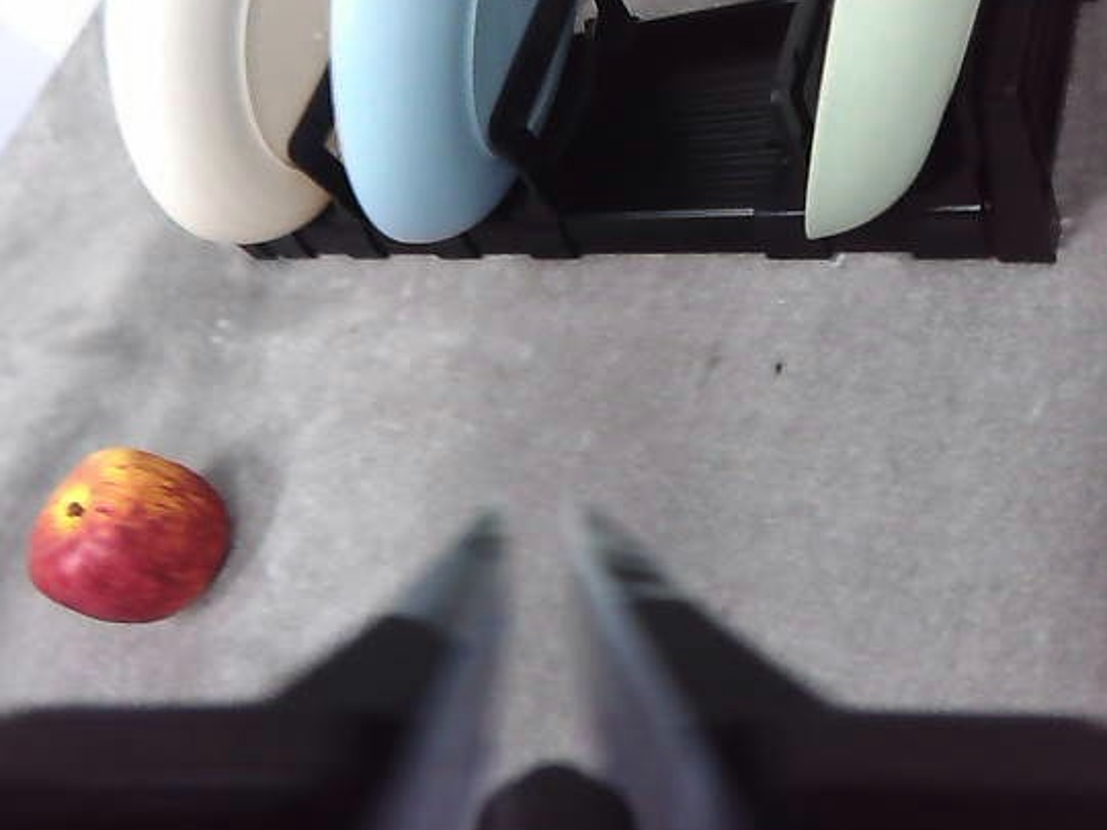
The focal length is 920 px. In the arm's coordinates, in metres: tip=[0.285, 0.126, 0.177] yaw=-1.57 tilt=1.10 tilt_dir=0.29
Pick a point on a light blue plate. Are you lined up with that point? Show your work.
Light blue plate: pixel (423, 46)
Going straight down, the gripper lands at: (829, 777)
Gap right in the image ~ -0.052 m
Gap up in the image ~ 0.178 m
Image right, in the arm's axes = (cos(yaw), sin(yaw)) = (cos(-1.57), sin(-1.57)) = (0.001, -1.000)
Image up, in the arm's axes = (-sin(yaw), cos(yaw)) = (1.000, 0.001)
Move = gap right * image right + gap up * image up = -0.052 * (0.001, -1.000) + 0.178 * (1.000, 0.001) = (0.178, 0.052) m
New position = tip + move = (0.285, 0.126) + (0.178, 0.052) = (0.463, 0.178) m
Length of the move = sqrt(0.178**2 + 0.052**2) = 0.185 m
Lined up (within 0.02 m)? 0.185 >= 0.02, so no
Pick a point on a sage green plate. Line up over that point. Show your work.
Sage green plate: pixel (905, 25)
Going straight down, the gripper lands at: (829, 777)
Gap right in the image ~ 0.071 m
Gap up in the image ~ 0.111 m
Image right, in the arm's axes = (cos(yaw), sin(yaw)) = (cos(-1.57), sin(-1.57)) = (0.001, -1.000)
Image up, in the arm's axes = (-sin(yaw), cos(yaw)) = (1.000, 0.001)
Move = gap right * image right + gap up * image up = 0.071 * (0.001, -1.000) + 0.111 * (1.000, 0.001) = (0.111, -0.071) m
New position = tip + move = (0.285, 0.126) + (0.111, -0.071) = (0.396, 0.055) m
Length of the move = sqrt(0.111**2 + (-0.071)**2) = 0.132 m
Lined up already (within 0.02 m)? 0.132 >= 0.02, so no
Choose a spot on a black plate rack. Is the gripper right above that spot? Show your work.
Black plate rack: pixel (689, 128)
Going straight down, the gripper lands at: (829, 777)
Gap right in the image ~ -0.007 m
Gap up in the image ~ 0.249 m
Image right, in the arm's axes = (cos(yaw), sin(yaw)) = (cos(-1.57), sin(-1.57)) = (0.001, -1.000)
Image up, in the arm's axes = (-sin(yaw), cos(yaw)) = (1.000, 0.001)
Move = gap right * image right + gap up * image up = -0.007 * (0.001, -1.000) + 0.249 * (1.000, 0.001) = (0.249, 0.007) m
New position = tip + move = (0.285, 0.126) + (0.249, 0.007) = (0.534, 0.133) m
Length of the move = sqrt(0.249**2 + 0.007**2) = 0.249 m
Lined up (within 0.02 m)? 0.249 >= 0.02, so no
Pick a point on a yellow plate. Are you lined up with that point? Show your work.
Yellow plate: pixel (197, 46)
Going straight down, the gripper lands at: (829, 777)
Gap right in the image ~ -0.153 m
Gap up in the image ~ 0.237 m
Image right, in the arm's axes = (cos(yaw), sin(yaw)) = (cos(-1.57), sin(-1.57)) = (0.001, -1.000)
Image up, in the arm's axes = (-sin(yaw), cos(yaw)) = (1.000, 0.001)
Move = gap right * image right + gap up * image up = -0.153 * (0.001, -1.000) + 0.237 * (1.000, 0.001) = (0.237, 0.153) m
New position = tip + move = (0.285, 0.126) + (0.237, 0.153) = (0.522, 0.279) m
Length of the move = sqrt(0.237**2 + 0.153**2) = 0.282 m
Lined up (within 0.02 m)? 0.282 >= 0.02, so no
